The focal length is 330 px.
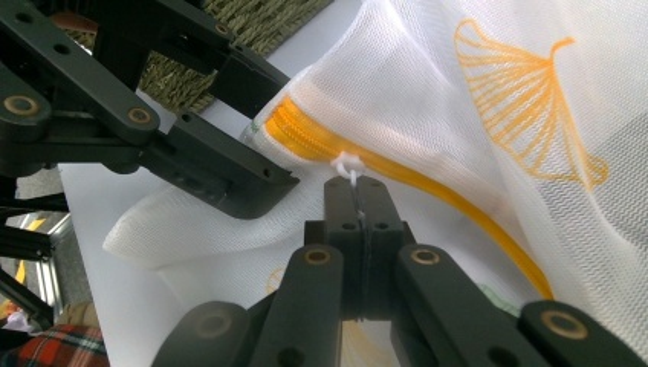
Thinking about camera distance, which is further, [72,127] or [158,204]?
[158,204]

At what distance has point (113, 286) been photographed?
0.20 m

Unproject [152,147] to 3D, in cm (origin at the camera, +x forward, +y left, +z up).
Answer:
(11.3, 5.9, 1.2)

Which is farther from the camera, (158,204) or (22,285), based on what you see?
(22,285)

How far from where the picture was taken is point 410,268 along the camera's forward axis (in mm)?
67

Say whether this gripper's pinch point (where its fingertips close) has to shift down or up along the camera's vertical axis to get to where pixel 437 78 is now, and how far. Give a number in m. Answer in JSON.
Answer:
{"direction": "up", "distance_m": 0.051}

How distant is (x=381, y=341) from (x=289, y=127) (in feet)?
0.28

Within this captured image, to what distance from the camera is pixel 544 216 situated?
0.10 meters

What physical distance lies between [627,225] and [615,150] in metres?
0.03

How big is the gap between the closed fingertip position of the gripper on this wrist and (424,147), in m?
0.04

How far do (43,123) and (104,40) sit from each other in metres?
0.07

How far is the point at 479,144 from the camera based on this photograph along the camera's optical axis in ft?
0.42

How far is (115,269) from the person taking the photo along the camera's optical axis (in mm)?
207

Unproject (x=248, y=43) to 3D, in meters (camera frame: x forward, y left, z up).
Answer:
(0.211, 0.048, 0.089)

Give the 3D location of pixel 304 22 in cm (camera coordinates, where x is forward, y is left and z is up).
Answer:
(22.1, 1.2, 10.7)

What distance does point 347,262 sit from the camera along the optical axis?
8.0 cm

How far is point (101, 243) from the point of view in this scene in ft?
0.72

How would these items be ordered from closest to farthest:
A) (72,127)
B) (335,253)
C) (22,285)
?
1. (335,253)
2. (72,127)
3. (22,285)

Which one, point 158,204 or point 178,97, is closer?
point 158,204

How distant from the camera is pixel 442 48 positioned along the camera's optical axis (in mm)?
145

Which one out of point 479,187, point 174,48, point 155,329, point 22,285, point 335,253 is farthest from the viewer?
point 22,285

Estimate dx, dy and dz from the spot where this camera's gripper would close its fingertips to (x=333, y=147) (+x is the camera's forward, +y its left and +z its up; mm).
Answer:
(25, 5, 21)

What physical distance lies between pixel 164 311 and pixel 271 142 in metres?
0.12

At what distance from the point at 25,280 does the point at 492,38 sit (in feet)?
5.19

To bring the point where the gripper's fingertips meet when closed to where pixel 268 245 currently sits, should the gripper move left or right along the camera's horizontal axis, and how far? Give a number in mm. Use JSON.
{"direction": "left", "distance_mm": 36}

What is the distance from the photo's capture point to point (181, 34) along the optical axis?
14.7cm

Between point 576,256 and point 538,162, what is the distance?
3.2 cm
